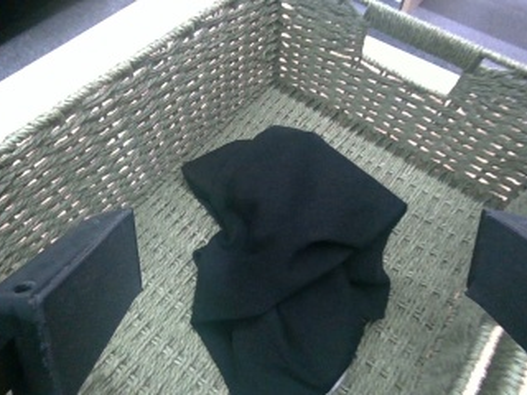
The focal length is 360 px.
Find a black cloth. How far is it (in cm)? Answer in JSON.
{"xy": [293, 247], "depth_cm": 19.2}
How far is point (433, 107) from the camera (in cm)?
29.2
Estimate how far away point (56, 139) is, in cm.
20.8
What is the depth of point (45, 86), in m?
0.38
